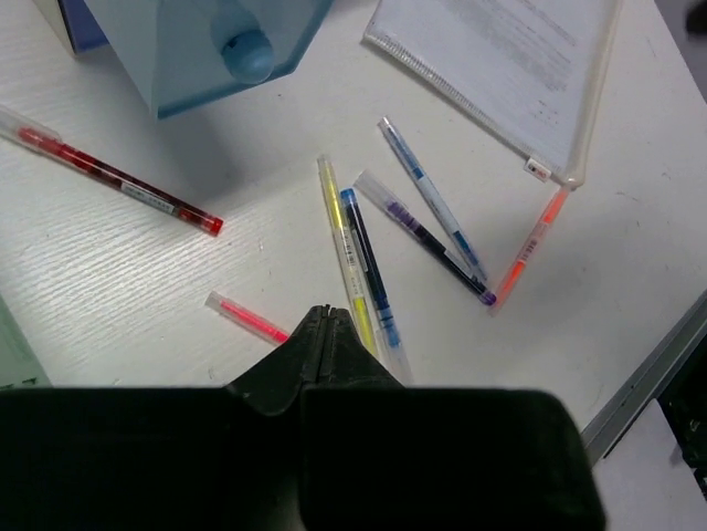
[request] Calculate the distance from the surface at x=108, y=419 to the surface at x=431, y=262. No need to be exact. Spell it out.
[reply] three hundred one millimetres
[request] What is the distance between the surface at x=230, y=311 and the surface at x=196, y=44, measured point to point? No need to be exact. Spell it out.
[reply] one hundred fifty millimetres
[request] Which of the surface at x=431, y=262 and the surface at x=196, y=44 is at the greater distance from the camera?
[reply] the surface at x=431, y=262
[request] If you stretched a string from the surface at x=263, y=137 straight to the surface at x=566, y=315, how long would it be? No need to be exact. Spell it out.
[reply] two hundred eighty-seven millimetres
